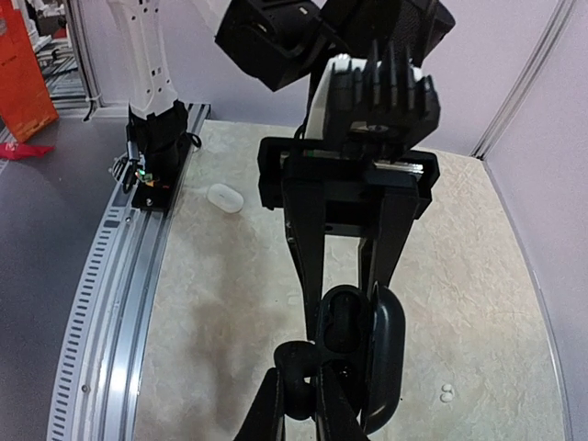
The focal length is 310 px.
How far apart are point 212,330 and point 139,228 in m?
0.209

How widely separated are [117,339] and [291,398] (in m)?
0.380

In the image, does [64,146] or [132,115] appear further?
[64,146]

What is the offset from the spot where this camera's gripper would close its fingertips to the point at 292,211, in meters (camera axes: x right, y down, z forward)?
(-0.003, -0.056, 0.057)

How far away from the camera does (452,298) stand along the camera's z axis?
1.554 ft

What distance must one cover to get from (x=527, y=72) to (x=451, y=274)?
53.0 cm

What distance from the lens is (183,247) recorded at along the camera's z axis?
461 millimetres

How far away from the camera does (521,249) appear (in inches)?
22.92

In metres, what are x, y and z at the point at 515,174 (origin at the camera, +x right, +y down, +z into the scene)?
(0.544, -0.112, 0.637)

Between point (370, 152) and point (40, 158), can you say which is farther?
point (40, 158)

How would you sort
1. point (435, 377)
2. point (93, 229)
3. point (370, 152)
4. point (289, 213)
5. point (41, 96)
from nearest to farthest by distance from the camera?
1. point (370, 152)
2. point (289, 213)
3. point (435, 377)
4. point (93, 229)
5. point (41, 96)

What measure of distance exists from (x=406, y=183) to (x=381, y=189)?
14 millimetres

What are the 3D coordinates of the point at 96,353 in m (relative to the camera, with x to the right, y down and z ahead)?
(-0.270, 0.182, 0.340)

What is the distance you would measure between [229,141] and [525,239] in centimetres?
70.0

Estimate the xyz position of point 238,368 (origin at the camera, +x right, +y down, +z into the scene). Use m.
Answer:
(-0.073, 0.193, 0.369)

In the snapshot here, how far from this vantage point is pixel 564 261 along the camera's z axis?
0.471 m

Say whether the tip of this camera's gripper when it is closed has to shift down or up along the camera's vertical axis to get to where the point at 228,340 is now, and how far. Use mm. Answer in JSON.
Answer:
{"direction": "down", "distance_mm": 108}

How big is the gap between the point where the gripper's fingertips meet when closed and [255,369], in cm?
31.7

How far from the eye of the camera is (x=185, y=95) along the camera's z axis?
0.664 meters

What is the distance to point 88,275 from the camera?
0.403 metres

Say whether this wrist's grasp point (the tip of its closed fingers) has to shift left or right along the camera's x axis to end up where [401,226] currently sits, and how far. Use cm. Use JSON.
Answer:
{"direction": "right", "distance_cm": 5.1}

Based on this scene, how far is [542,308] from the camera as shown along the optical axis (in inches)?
19.58

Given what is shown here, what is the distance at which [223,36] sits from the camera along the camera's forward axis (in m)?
0.217

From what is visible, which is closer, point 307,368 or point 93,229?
point 307,368

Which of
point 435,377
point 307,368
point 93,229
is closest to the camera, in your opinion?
point 307,368

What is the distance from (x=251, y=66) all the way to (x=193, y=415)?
1.267 ft

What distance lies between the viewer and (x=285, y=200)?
15.2 cm
